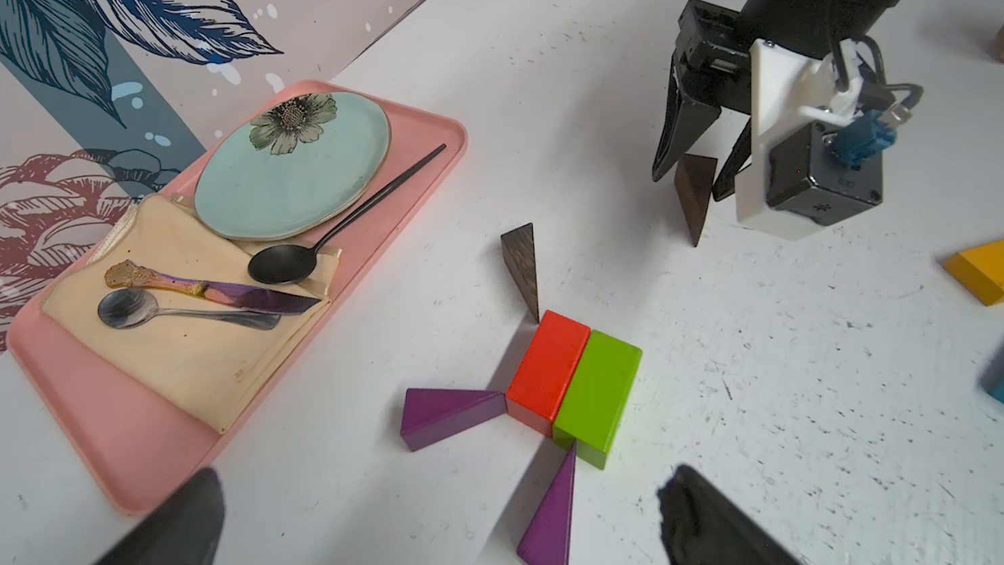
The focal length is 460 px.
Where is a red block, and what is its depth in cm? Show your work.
Location: (545, 374)
Edge pixels: (525, 423), (566, 318)
Size in the image = sqrt((566 - 525)^2 + (423 - 318)^2) = 113 px
Physical size ≈ 6.3 cm
Distance from the camera = focal length * physical size / size in the image = 460 * 6.3 / 113 = 25.6 cm
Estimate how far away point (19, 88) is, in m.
0.382
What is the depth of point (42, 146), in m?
0.405
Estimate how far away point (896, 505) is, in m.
0.220
